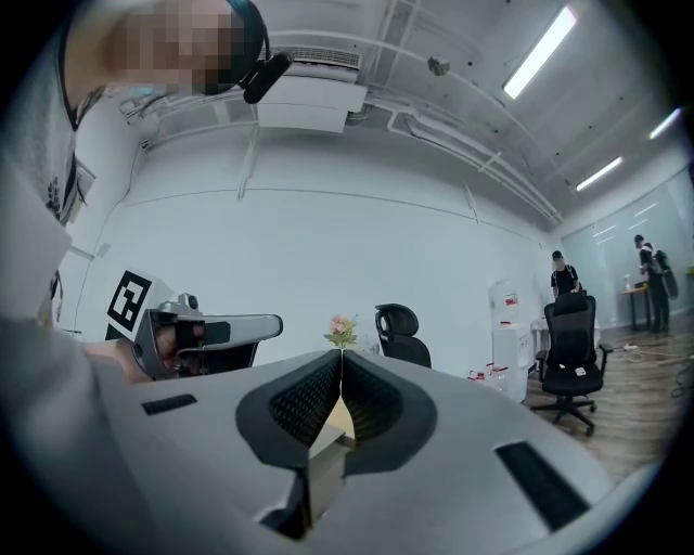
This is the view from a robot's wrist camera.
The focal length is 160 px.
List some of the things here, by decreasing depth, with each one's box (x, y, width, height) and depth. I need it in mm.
black office chair: [375, 304, 57, 65], 784 mm
pink flower bouquet: [324, 315, 33, 35], 655 mm

